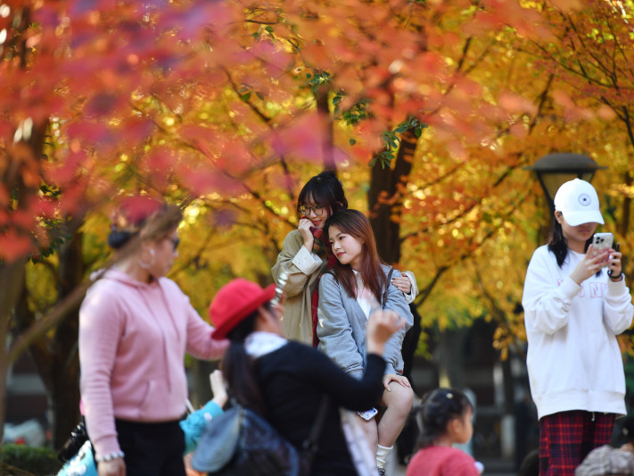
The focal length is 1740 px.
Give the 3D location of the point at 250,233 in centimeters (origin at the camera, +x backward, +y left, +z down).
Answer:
(-3023, 116, -8)

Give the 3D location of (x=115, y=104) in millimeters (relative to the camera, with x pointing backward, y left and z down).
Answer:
(-7013, 812, -539)

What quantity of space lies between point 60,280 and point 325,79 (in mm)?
11722

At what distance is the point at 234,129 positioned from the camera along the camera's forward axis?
1793 cm

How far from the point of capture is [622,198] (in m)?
24.9

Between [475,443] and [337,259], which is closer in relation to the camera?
[337,259]

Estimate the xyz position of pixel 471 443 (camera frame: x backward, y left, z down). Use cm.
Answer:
(-5241, -465, 619)

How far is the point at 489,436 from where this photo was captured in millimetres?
59463

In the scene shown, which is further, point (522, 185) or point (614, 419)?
point (522, 185)

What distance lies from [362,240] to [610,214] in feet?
54.8

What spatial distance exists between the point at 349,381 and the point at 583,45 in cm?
860

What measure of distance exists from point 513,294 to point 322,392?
24.3 m

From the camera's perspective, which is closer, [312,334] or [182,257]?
[312,334]

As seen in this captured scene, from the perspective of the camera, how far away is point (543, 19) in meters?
16.2

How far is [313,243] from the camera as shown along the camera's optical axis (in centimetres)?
1128

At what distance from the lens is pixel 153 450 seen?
777cm

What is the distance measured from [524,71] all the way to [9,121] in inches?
553

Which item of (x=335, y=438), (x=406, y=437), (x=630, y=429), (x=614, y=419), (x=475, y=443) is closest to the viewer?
(x=335, y=438)

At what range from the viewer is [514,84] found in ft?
72.0

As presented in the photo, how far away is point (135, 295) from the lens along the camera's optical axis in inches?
311

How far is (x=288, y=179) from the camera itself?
57.5ft

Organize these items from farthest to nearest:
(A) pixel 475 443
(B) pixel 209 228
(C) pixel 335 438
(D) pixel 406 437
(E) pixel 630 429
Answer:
(A) pixel 475 443, (B) pixel 209 228, (D) pixel 406 437, (E) pixel 630 429, (C) pixel 335 438

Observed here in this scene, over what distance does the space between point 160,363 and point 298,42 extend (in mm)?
4711
